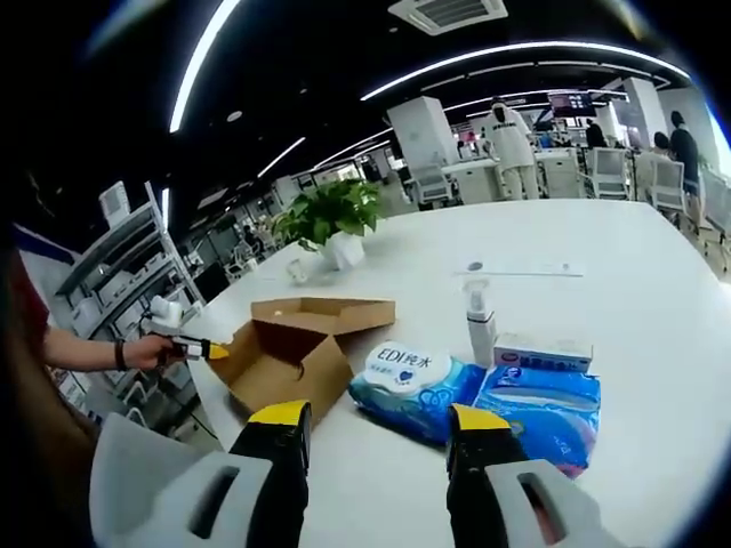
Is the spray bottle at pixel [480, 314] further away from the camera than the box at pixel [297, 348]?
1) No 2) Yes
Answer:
1
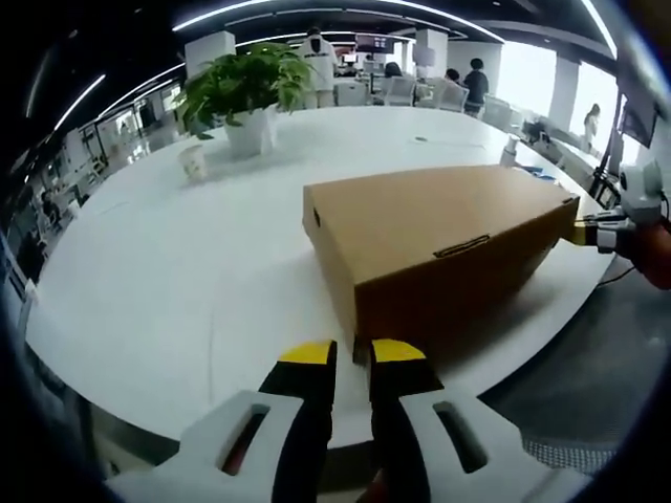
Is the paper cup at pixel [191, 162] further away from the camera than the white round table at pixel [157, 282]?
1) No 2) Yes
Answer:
2
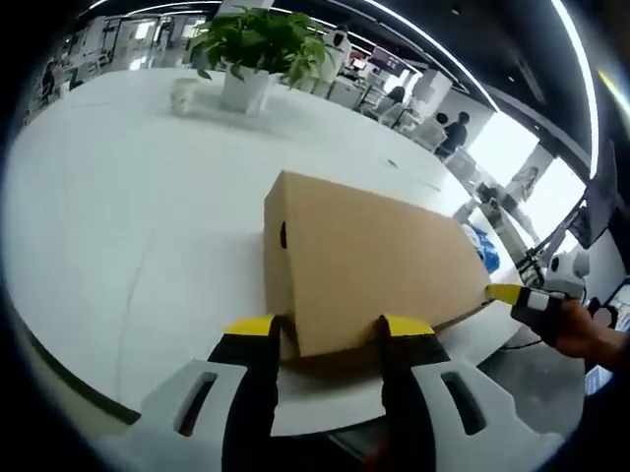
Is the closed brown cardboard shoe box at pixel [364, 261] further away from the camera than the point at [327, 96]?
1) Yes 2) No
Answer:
2
